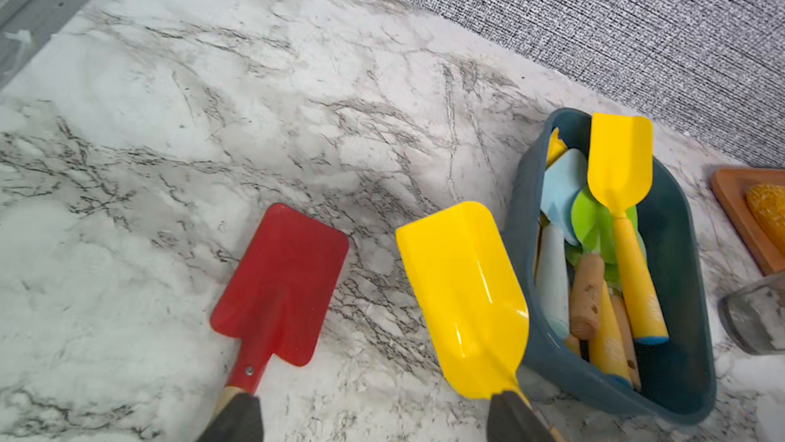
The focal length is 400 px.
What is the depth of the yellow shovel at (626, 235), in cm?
32.7
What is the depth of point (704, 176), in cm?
53.5
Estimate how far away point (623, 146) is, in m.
0.363
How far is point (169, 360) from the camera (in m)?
0.231
